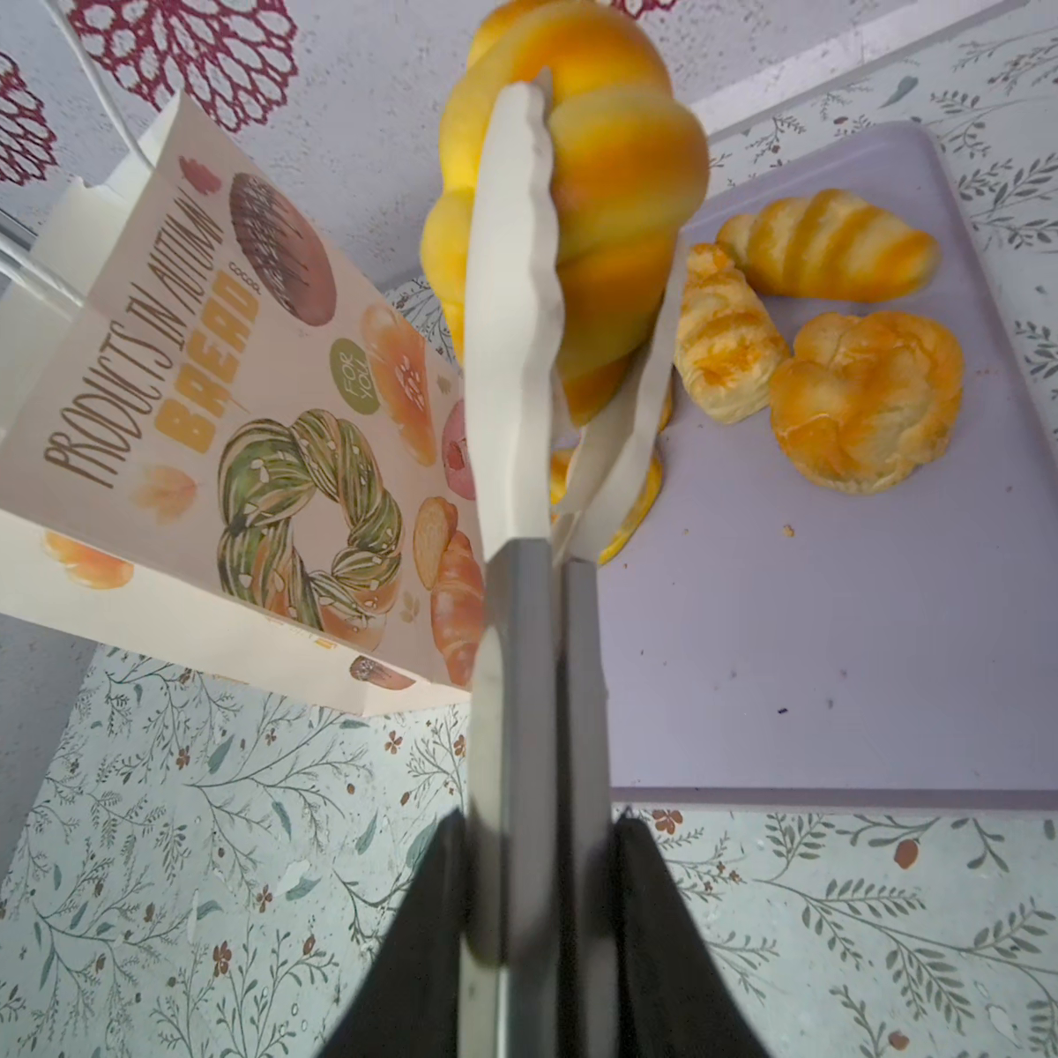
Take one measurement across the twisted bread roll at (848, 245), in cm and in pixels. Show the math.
True size ≈ 12.5 cm
Endpoints: (718, 235), (937, 252)
Apparent size = sqrt((937 - 718)^2 + (252 - 235)^2) = 220 px
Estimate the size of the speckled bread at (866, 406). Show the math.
True size ≈ 8.4 cm
Endpoints: (866, 316), (866, 493)
Apparent size = 493 - 316 = 177 px
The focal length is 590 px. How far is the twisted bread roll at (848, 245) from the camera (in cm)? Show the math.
Depth = focal length * true size / apparent size = 590 * 12.5 / 220 = 33.5 cm
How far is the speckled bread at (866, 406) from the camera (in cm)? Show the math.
Depth = focal length * true size / apparent size = 590 * 8.4 / 177 = 28.0 cm
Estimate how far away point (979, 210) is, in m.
0.341
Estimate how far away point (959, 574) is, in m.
0.271
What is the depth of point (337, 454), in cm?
29.7
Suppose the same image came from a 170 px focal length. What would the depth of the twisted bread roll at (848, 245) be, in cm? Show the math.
Depth = focal length * true size / apparent size = 170 * 12.5 / 220 = 9.7 cm
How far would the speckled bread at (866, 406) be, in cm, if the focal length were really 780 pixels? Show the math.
Depth = focal length * true size / apparent size = 780 * 8.4 / 177 = 37.0 cm
